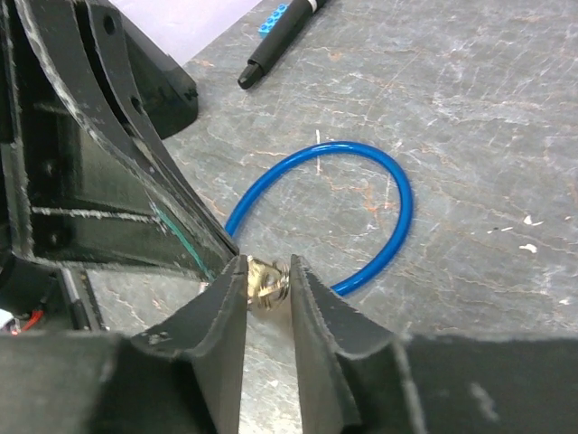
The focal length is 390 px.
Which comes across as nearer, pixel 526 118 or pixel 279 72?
pixel 526 118

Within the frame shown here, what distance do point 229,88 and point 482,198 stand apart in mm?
394

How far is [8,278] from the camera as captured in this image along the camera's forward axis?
0.43 meters

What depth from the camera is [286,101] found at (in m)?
0.52

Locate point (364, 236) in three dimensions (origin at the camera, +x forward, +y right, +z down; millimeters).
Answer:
(369, 70, 18)

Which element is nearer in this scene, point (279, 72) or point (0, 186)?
point (0, 186)

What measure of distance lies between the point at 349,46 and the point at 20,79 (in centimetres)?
47.2

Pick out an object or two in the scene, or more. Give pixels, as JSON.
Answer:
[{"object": "blue cable", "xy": [406, 200]}]

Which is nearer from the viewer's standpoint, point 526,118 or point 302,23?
point 526,118

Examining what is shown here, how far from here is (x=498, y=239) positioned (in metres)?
0.32

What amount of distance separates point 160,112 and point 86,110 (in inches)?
17.70

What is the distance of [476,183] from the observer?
1.171 feet

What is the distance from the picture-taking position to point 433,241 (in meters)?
0.34

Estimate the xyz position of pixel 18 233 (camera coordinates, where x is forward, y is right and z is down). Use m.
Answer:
(0.149, -0.107, 0.007)

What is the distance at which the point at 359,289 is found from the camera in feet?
1.13

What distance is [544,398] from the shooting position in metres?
0.03

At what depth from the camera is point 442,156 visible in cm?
38.4

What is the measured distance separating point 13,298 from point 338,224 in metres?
0.38
